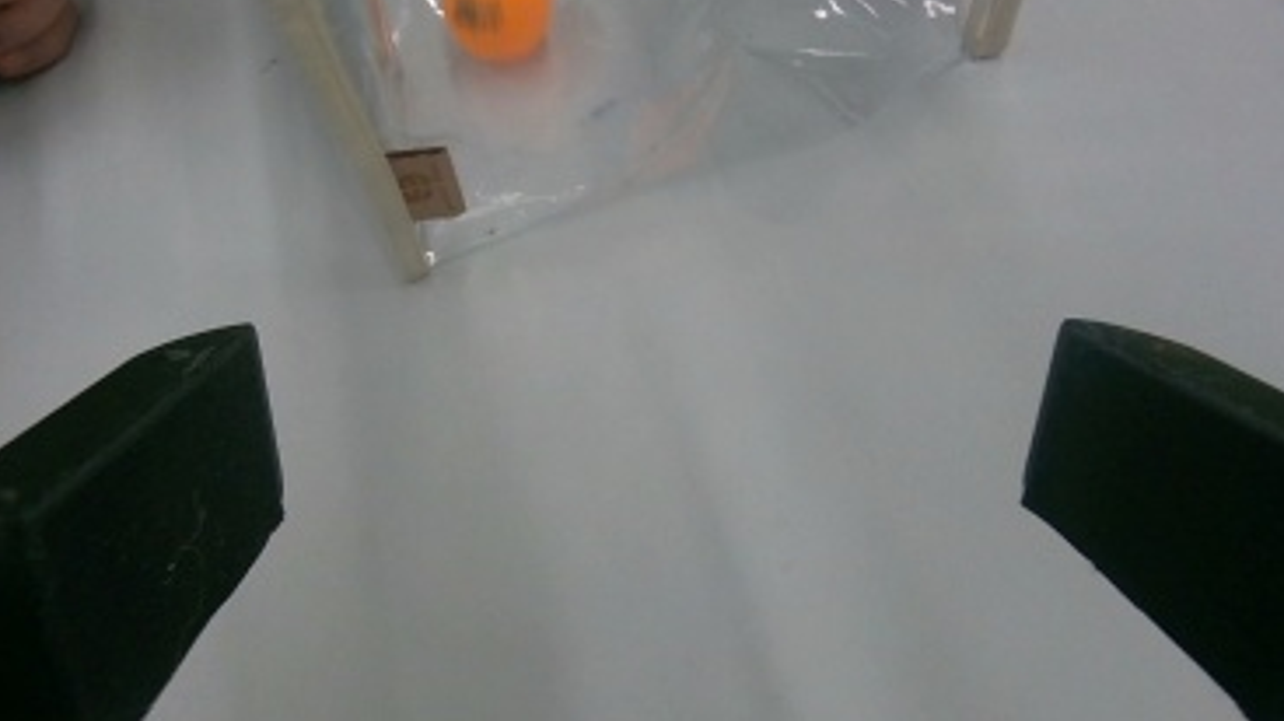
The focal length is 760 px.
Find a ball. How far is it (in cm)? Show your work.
Location: (498, 1)
Edges: (442, 5), (551, 5)
Apparent span = 551 - 442 = 109 px
True span ~ 4.1 cm
Depth = focal length * true span / apparent span = 760 * 4.1 / 109 = 28.6 cm
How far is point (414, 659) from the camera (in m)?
0.223
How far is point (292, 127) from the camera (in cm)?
30.0
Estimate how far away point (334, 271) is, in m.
0.274
